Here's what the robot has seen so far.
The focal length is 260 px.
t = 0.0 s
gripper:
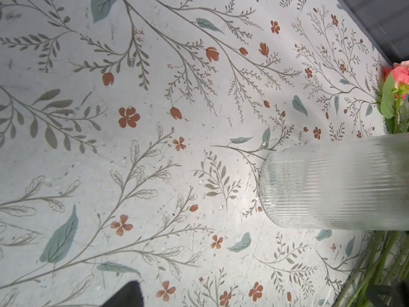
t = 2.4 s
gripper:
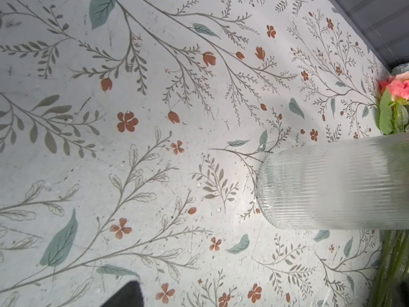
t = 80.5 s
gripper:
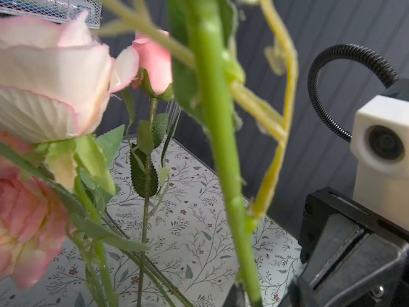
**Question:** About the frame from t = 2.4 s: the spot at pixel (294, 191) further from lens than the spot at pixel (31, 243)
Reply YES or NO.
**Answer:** YES

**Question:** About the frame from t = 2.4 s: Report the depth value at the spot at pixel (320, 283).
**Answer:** Around 30.4 centimeters.

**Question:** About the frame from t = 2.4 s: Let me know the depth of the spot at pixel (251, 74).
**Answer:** 30.0 centimeters.

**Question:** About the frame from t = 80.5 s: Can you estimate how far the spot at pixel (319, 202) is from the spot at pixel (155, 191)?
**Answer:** I'd say 18.0 centimeters.

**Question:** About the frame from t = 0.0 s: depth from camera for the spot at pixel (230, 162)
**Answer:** It's 26.5 centimeters away.

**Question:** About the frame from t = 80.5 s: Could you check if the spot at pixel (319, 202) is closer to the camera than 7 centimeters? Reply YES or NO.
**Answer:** NO

